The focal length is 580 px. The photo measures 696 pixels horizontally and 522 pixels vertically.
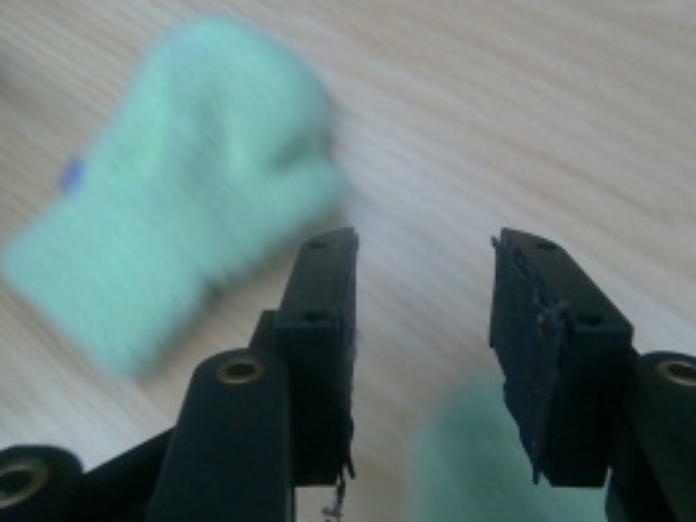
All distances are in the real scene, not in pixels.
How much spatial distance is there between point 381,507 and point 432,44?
6.41 inches

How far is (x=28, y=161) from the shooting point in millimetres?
201

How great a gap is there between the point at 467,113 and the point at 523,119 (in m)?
0.02

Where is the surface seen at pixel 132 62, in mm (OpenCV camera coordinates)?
(-80, -74, 218)

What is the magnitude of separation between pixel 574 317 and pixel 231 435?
1.73 inches

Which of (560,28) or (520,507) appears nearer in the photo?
(520,507)

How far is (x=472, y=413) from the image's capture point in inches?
6.38

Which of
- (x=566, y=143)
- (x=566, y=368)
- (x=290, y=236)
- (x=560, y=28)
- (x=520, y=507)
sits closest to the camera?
(x=566, y=368)

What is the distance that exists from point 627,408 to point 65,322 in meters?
0.14

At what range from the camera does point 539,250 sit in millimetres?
90

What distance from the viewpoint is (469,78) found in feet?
0.69

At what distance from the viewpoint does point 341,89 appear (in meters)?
0.21

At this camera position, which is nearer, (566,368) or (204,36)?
(566,368)

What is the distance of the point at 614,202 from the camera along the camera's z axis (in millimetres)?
188

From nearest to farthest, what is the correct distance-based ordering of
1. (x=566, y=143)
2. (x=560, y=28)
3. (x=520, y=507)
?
(x=520, y=507), (x=566, y=143), (x=560, y=28)

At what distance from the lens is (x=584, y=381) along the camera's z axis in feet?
0.24

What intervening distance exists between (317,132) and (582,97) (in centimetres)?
9.8

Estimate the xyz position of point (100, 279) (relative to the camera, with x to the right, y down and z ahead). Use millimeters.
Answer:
(-68, 5, 162)

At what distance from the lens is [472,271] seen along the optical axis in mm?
180

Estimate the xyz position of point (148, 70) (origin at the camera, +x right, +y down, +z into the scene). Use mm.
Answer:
(-65, -62, 189)

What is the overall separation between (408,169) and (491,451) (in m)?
0.09

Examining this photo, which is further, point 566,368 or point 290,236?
point 290,236

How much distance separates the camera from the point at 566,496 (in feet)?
0.50
